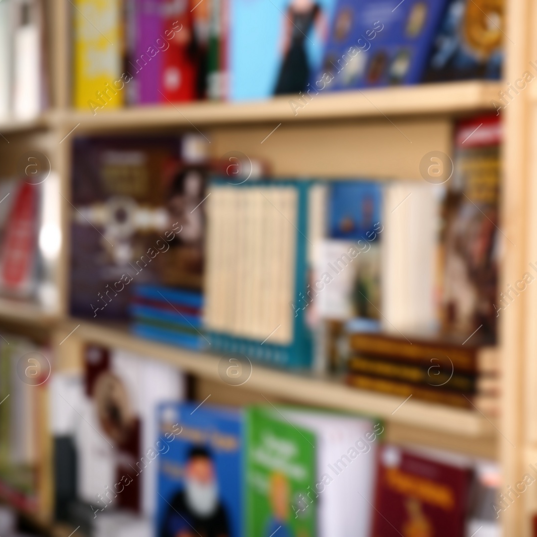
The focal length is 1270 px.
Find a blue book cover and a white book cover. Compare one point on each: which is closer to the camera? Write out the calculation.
Blue book cover: pixel (299, 299), depth ≈ 154.3 cm
White book cover: pixel (146, 402), depth ≈ 183.6 cm
Compare the depths: 154.3 < 183.6
Answer: blue book cover
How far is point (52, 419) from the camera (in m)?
1.983
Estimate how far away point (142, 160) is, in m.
1.880
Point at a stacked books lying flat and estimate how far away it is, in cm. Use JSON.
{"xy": [426, 370], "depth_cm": 139.8}
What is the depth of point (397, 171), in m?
1.640
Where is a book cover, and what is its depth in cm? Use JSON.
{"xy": [473, 233], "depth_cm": 139.6}
